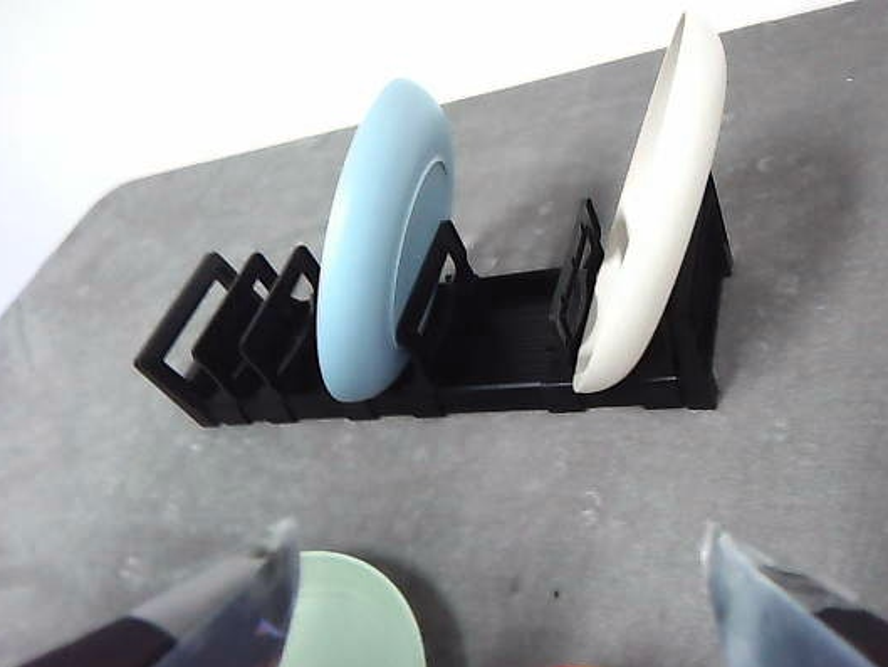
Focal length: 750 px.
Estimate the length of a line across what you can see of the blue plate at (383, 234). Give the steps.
True span ≈ 18.5 cm
Edges: (337, 398), (425, 90)
Span in the image = √((425 − 337)² + (398 − 90)²) = 320 px
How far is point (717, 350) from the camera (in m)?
0.453
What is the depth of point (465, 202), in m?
0.664
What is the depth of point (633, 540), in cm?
39.8
